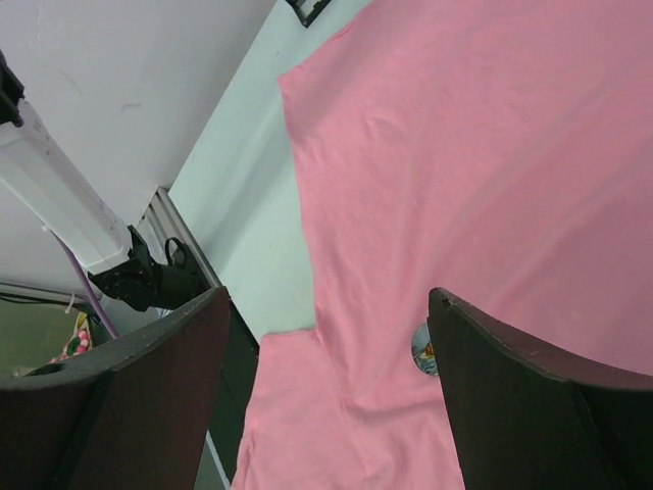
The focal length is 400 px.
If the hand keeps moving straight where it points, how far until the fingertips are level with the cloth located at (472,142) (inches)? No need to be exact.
9 in

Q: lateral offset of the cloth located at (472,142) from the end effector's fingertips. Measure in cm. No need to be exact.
right by 13 cm

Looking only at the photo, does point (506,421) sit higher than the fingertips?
no

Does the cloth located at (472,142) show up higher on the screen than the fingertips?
yes

